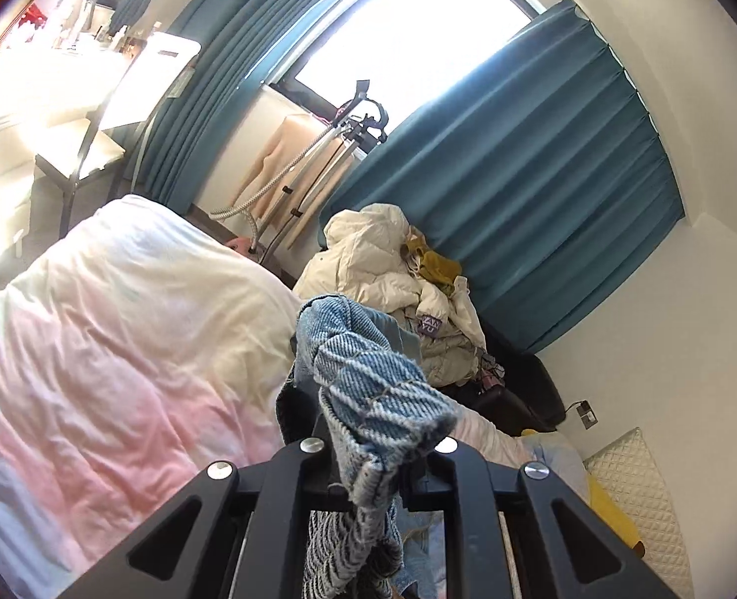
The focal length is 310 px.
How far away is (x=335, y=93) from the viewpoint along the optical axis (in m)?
1.304

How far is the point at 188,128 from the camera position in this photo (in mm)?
1143

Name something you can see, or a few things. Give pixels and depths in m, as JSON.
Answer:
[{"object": "cream padded jacket", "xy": [370, 263], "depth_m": 1.134}, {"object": "dark sofa", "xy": [539, 391], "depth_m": 1.646}, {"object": "bed", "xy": [127, 327], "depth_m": 0.296}, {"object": "mustard garment", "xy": [437, 265], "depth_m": 1.237}]

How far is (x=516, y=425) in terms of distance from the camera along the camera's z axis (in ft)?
4.086

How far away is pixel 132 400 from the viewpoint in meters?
0.254

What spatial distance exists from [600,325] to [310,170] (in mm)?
1997

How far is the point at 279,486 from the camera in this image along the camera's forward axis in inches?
2.52

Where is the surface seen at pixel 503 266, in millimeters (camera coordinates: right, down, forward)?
(773, -196, 1614)

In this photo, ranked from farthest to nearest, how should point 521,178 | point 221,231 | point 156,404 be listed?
point 221,231 > point 521,178 > point 156,404

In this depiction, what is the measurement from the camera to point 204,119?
3.731 ft

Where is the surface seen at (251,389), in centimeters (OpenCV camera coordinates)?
(-16.7, 12.8, 39.8)

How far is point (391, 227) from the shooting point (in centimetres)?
127.8

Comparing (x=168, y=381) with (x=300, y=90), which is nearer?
(x=168, y=381)

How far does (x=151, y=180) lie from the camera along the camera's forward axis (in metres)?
1.273

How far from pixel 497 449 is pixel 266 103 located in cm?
173.3

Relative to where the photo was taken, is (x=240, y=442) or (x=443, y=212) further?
(x=443, y=212)

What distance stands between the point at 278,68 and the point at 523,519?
66.43 inches

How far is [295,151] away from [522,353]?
1.921m
